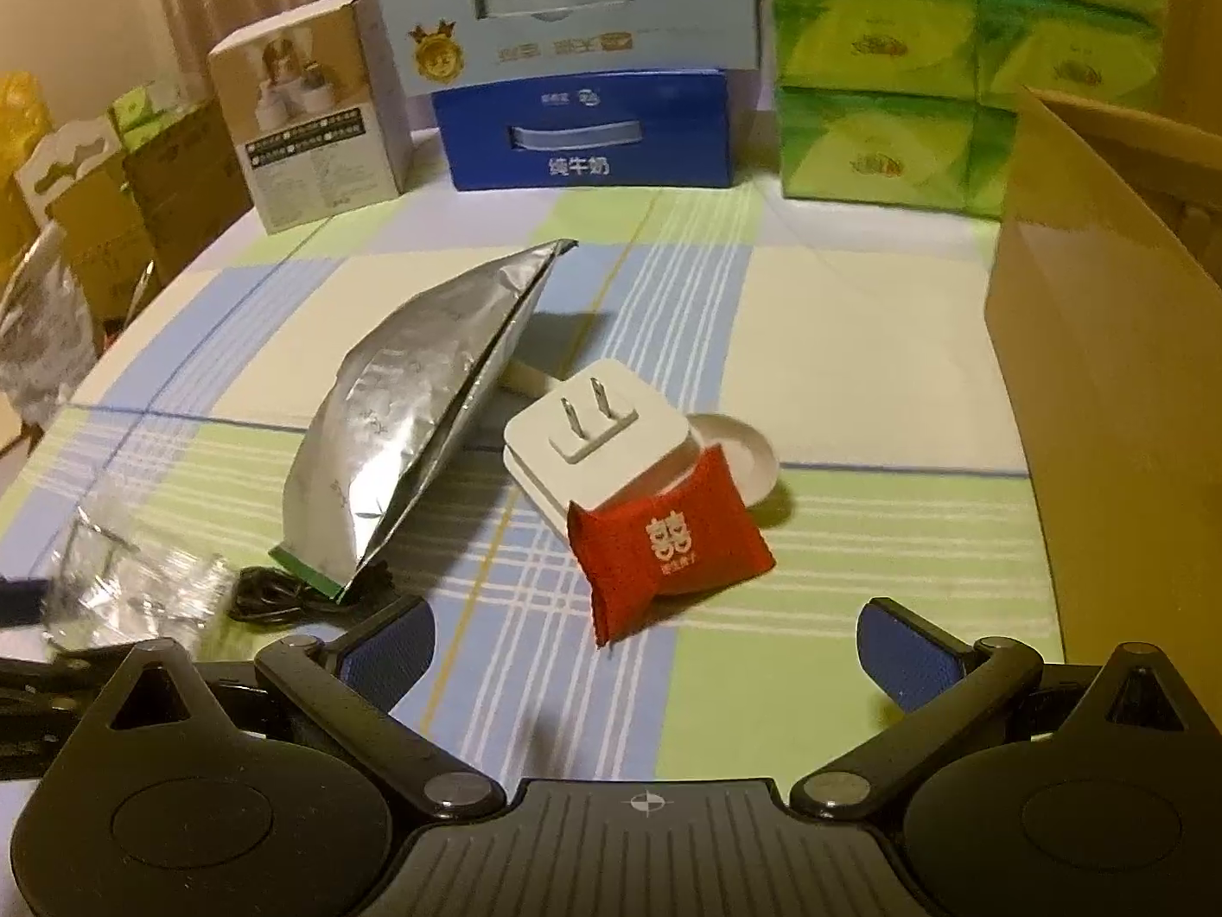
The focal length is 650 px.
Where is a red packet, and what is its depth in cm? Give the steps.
Location: (693, 538)
Opposite edges: (586, 575), (742, 504)
Apparent size = √((742 - 586)² + (575 - 504)²) = 171 px
Real size ≈ 5.7 cm
Distance from the camera = focal length × real size / apparent size = 650 × 5.7 / 171 = 21.7 cm
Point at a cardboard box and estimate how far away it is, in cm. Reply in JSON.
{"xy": [304, 81], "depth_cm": 39.4}
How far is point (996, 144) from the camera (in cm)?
33.9
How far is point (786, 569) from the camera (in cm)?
21.8
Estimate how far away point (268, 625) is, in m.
0.21
